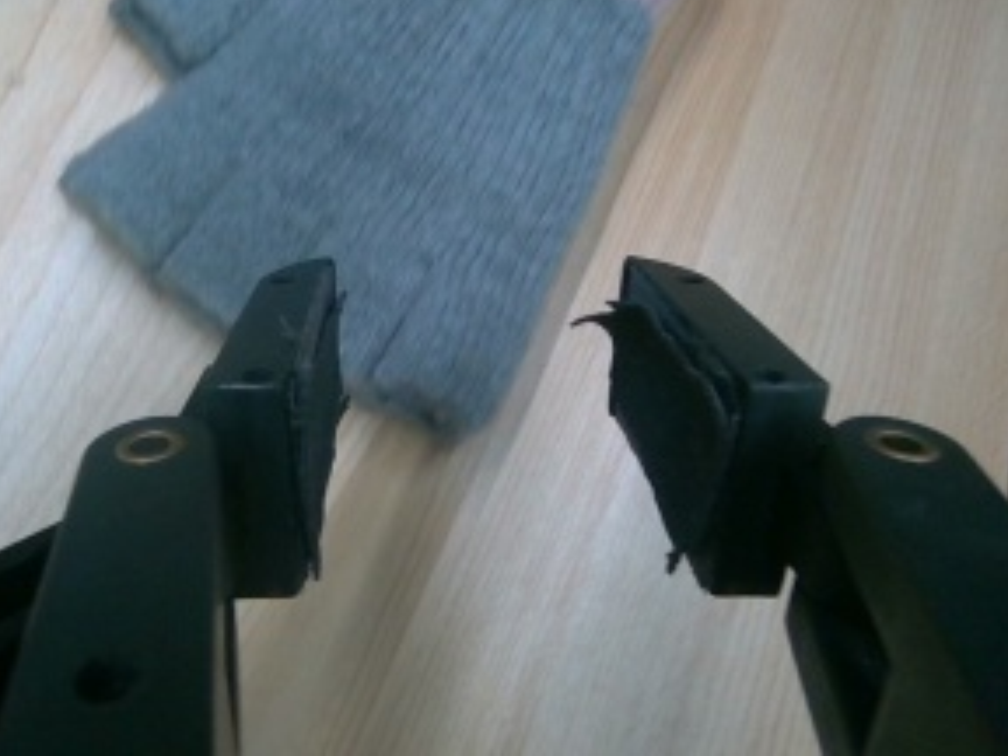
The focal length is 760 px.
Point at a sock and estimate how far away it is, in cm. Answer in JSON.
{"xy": [383, 134], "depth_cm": 15.9}
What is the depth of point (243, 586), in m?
0.085
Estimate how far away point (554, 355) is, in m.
0.161
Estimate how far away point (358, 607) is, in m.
0.138
